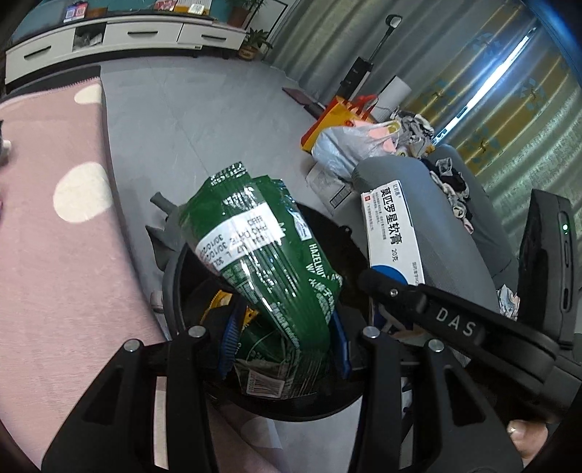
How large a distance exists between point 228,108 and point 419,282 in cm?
126.4

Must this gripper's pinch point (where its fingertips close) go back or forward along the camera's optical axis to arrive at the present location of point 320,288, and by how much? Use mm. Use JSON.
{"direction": "back", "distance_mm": 38}

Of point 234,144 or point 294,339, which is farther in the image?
point 234,144

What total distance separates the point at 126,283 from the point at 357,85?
69.86 inches

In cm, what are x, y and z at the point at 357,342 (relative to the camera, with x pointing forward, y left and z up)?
(7.5, -2.8, -4.1)

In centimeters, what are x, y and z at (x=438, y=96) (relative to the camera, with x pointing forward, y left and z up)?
(109.4, -112.7, 100.2)

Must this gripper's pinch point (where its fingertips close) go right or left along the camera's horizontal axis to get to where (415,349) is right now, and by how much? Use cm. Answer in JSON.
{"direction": "right", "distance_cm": 5.2}

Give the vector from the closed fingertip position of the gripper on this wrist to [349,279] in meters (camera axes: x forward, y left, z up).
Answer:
(0.141, -0.084, -0.022)

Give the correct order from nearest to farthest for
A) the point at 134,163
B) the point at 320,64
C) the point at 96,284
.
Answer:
the point at 96,284 < the point at 134,163 < the point at 320,64

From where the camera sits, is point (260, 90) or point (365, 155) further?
point (260, 90)

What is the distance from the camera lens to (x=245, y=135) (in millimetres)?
1005

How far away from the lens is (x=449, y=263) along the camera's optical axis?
18.90 inches

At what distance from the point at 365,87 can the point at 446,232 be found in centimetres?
153.0

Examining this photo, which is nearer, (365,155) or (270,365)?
(270,365)

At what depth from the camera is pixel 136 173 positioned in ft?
2.042

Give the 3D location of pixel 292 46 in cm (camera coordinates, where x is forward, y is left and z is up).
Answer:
(173.8, -10.3, 199.1)

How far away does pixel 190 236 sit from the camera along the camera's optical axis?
0.293 feet

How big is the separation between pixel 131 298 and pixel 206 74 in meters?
1.659

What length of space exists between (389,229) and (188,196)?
66.5 centimetres

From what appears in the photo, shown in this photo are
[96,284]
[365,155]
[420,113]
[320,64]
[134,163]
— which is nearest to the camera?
[96,284]

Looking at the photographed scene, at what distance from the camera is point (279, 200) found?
98 mm

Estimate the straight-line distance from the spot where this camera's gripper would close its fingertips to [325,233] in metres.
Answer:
0.150

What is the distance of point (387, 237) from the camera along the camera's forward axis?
0.162 m

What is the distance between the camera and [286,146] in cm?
111.7

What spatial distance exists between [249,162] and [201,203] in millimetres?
884

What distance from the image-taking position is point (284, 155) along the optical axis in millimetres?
1065

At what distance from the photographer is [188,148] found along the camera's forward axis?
0.789 metres
